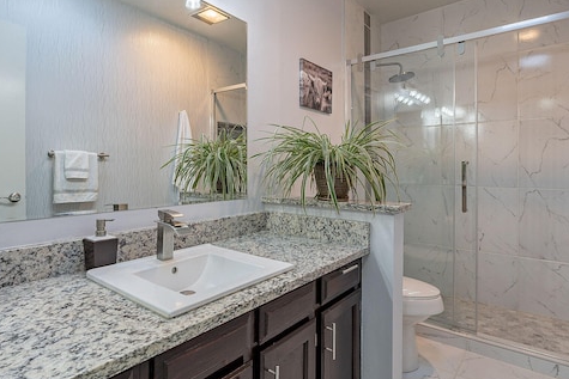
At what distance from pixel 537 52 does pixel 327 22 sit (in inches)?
63.0

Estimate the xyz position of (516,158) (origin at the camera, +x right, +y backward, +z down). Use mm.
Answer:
(1801, -2828, -257)

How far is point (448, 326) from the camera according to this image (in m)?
2.53

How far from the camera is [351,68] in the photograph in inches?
109

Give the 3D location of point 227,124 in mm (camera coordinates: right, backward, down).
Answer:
(-298, -1696, -333)

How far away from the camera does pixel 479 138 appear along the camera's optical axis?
2.94 m

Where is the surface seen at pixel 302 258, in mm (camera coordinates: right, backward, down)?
(63, -1350, 263)

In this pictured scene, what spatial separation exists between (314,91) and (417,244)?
1.42 metres

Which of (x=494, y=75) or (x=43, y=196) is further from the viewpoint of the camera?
(x=494, y=75)

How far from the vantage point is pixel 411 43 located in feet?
10.6

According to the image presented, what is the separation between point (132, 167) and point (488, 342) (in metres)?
2.37

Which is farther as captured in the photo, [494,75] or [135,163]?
[494,75]

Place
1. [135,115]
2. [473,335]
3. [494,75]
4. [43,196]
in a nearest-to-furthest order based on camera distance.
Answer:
[43,196] → [135,115] → [473,335] → [494,75]

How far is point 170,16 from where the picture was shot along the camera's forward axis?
139 cm

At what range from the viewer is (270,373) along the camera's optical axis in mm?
1058

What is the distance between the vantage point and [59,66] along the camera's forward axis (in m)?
1.05

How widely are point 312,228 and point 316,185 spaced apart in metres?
0.23

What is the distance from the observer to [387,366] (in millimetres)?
1572

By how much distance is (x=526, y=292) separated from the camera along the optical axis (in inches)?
113

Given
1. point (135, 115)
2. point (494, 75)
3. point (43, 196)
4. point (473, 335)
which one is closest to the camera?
point (43, 196)

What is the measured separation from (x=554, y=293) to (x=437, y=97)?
5.56 feet

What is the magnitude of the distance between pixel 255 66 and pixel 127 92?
807 mm
